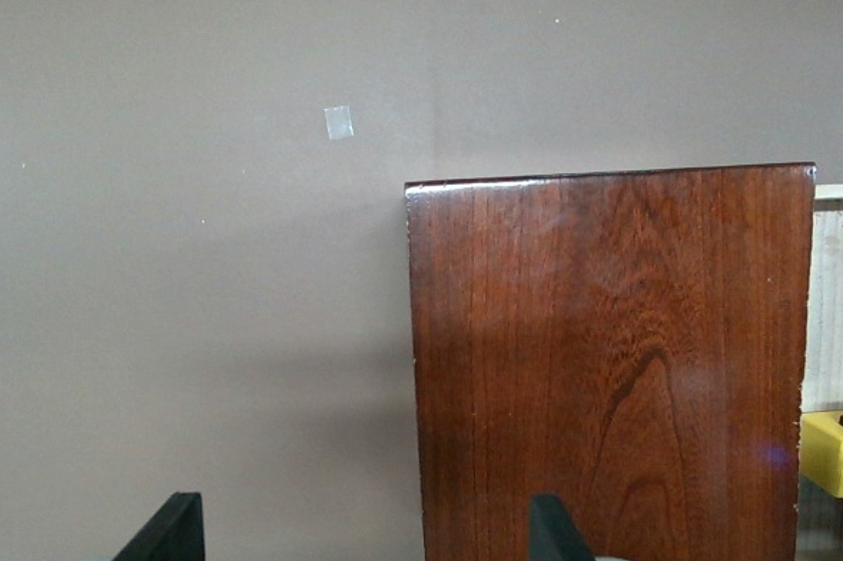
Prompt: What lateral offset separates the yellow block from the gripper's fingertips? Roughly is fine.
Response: right 34 centimetres

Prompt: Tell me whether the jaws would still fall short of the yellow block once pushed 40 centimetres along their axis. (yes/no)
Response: no

